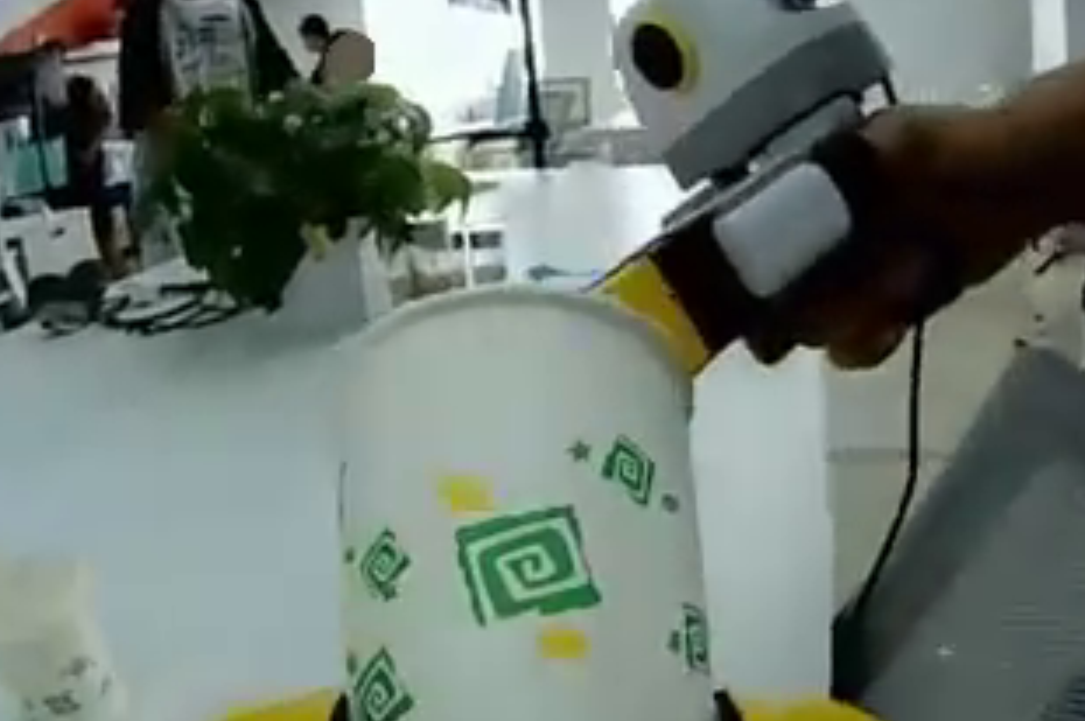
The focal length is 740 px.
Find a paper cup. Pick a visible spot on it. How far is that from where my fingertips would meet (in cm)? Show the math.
Where the fingertips would meet: pixel (511, 631), depth ~ 12.4 cm
Paper cup: pixel (526, 631), depth ~ 8.6 cm
Ahead = object depth - fingertip depth = 8.6 - 12.4 = -3.8 cm
Right of the fingertips ~ 0.3 cm
Down from the fingertips ~ -1.5 cm
Straight-line distance = sqrt(ahead**2 + right**2 + down**2) = sqrt((-3.8)**2 + 0.3**2 + (-1.5)**2) = 4.1 cm
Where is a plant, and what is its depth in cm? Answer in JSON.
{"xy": [271, 176], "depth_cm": 72.0}
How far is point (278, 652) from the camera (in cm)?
36.2
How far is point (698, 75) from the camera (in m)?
0.212
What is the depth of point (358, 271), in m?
0.873
